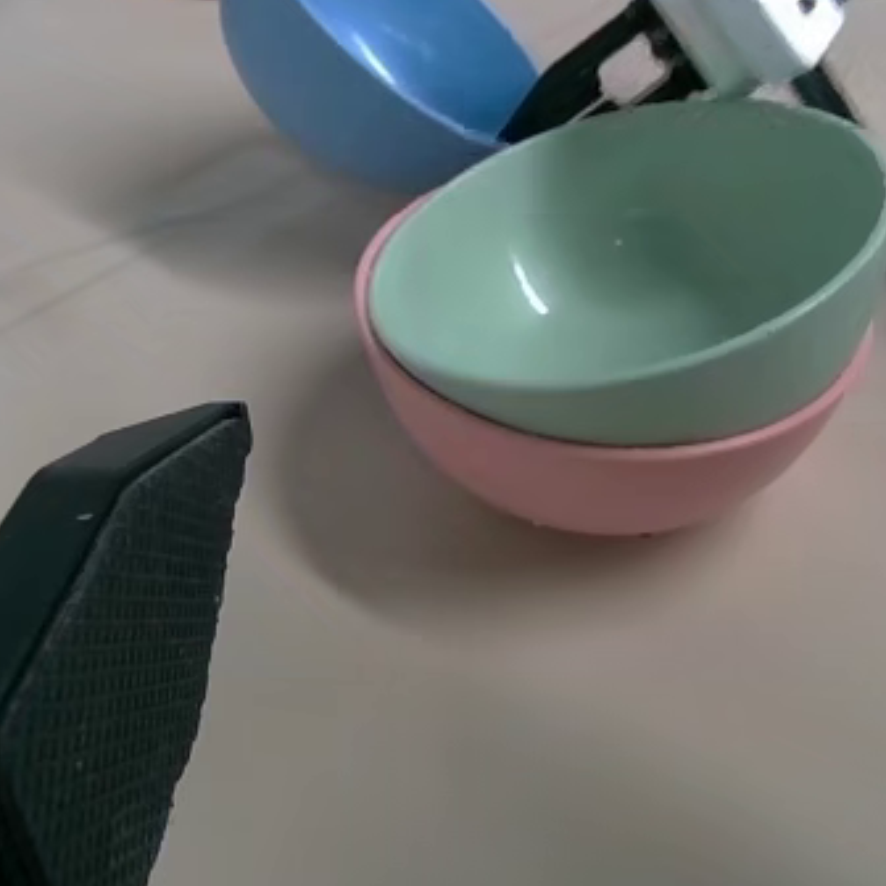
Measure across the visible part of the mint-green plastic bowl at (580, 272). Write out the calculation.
Real size ≈ 12.8 cm
Opposite edges: (375, 272), (884, 272)
Size in the image = 884 − 375 = 509 px
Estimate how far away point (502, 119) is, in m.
0.392
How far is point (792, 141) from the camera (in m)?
0.294
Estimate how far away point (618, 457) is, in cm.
22.3
